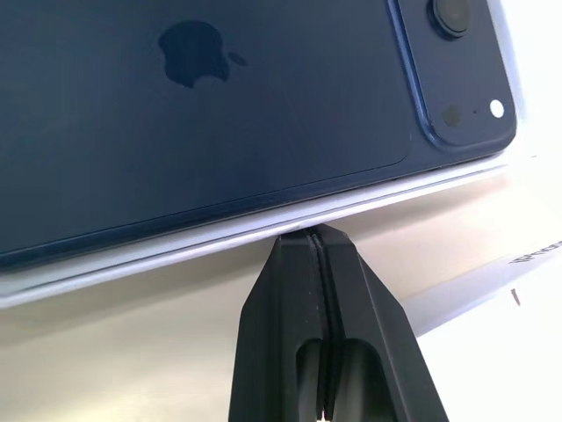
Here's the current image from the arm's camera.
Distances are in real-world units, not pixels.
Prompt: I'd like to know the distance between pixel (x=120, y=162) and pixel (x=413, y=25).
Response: Around 100 mm.

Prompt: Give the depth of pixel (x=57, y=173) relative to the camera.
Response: Depth: 74 mm.

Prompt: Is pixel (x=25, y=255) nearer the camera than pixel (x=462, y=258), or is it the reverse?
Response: Pixel (x=25, y=255) is nearer.

